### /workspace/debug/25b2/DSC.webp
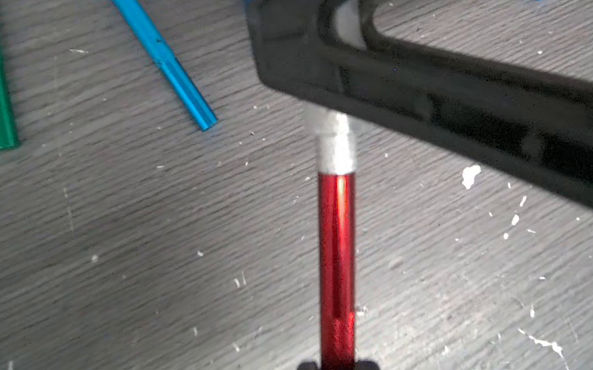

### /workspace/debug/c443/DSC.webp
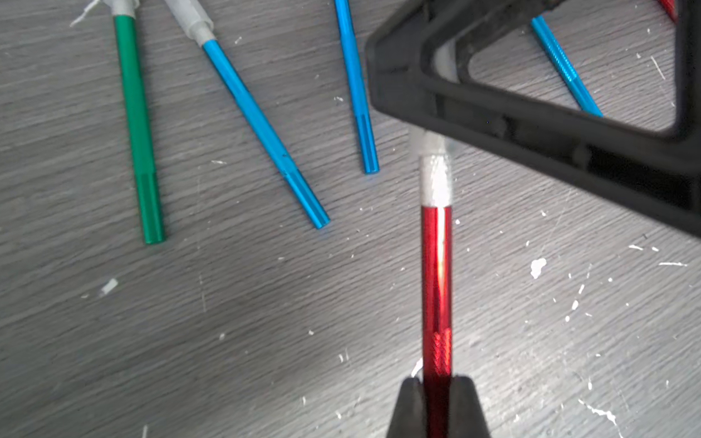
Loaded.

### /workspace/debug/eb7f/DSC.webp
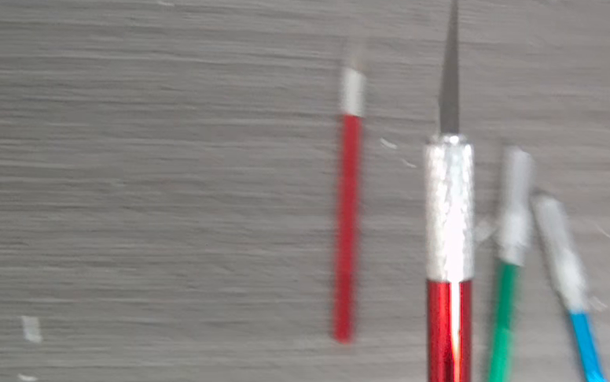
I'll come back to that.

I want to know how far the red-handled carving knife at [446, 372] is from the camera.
~75 millimetres.
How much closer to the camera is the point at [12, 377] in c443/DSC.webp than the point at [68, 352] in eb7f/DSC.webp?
65 millimetres.
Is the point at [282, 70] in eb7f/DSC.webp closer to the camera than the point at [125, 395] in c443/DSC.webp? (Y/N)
N.
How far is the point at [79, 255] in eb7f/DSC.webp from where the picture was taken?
~247 millimetres.
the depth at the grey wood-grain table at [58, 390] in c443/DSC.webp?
~170 millimetres.
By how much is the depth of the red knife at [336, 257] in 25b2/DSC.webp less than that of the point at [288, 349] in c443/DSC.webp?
92 millimetres.
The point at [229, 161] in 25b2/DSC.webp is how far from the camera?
~167 millimetres.
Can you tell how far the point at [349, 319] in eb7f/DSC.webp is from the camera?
~221 millimetres.
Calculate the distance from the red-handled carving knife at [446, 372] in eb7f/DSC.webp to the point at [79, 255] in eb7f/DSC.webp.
~203 millimetres.
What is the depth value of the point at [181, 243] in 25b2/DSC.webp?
~163 millimetres.
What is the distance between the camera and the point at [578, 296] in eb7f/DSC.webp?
~203 millimetres.
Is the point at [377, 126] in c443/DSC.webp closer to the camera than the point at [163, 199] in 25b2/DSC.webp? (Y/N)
N.
